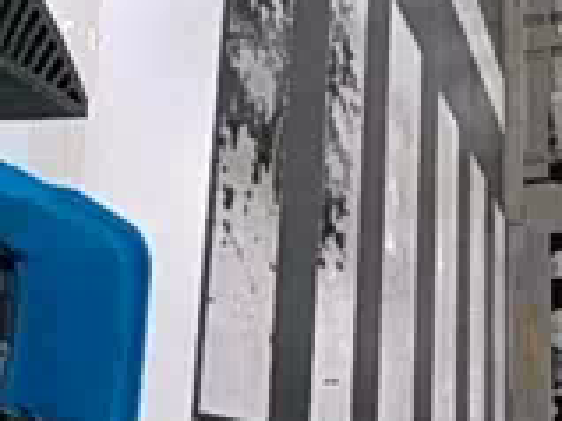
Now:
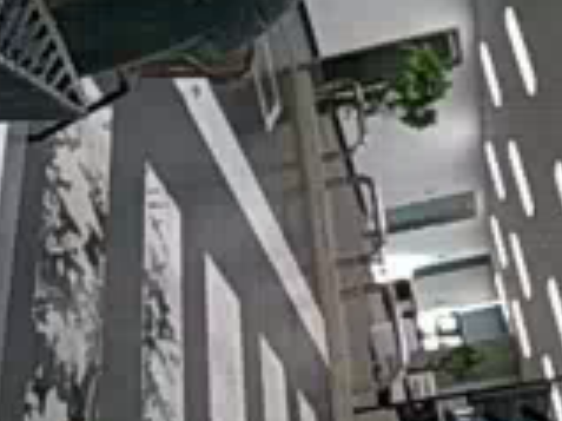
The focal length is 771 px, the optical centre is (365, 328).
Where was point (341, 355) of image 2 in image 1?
[518, 121]
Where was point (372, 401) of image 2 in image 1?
[544, 173]
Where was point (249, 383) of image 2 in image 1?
[424, 140]
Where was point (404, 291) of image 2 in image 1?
out of view
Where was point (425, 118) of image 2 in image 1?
out of view
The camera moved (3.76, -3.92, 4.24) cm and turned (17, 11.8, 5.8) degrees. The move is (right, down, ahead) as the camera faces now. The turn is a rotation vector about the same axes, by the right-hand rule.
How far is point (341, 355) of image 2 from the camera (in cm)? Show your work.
In image 1: (518, 121)
Lens distortion: small
With the camera's turn undone = (518, 121) rotated by (-17, -11.8, -5.8) degrees = (345, 351)
Shift in x = 345 - 341 = 4 px, too small to triangulate
Estimated depth: about 740.5 cm
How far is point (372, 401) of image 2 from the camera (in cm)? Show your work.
In image 1: (544, 173)
Lens distortion: small
With the camera's turn undone = (544, 173) rotated by (-17, -11.8, -5.8) degrees = (375, 397)
Shift in y = 397 - 401 = -4 px, too small to triangulate
Estimated depth: about 763.8 cm
